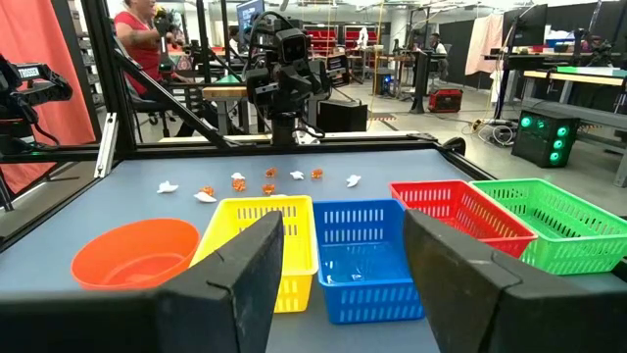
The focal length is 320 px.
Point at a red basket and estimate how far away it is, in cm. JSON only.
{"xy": [449, 200], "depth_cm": 45.5}
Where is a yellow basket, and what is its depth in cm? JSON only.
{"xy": [240, 211], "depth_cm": 39.8}
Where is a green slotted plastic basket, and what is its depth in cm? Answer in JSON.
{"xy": [580, 245], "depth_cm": 32.1}
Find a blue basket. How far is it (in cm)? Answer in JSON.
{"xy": [360, 254], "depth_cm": 38.1}
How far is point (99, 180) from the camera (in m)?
0.627
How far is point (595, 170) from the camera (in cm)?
287.4
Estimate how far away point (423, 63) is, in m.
4.193
